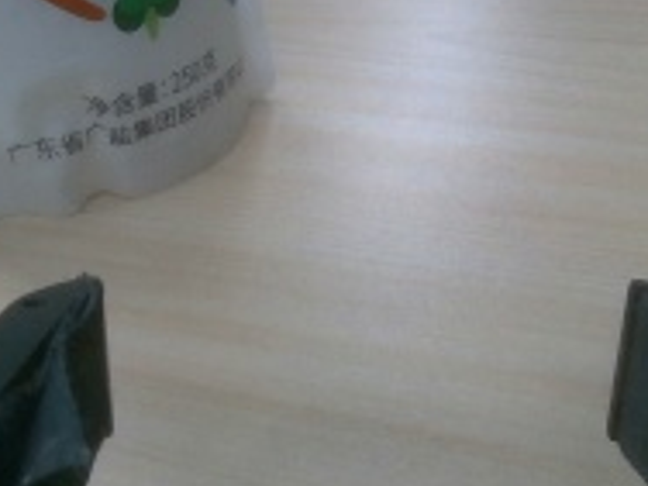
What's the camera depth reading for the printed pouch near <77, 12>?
About 14.4 cm
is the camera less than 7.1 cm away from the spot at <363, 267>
No
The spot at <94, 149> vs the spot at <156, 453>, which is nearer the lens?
The spot at <156, 453>
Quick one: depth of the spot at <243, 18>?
About 18.5 cm
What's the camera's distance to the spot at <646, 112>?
About 20.4 cm
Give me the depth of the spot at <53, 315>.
About 8.2 cm
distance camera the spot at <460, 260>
About 15.9 cm
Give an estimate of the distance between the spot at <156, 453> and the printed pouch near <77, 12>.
About 8.5 cm
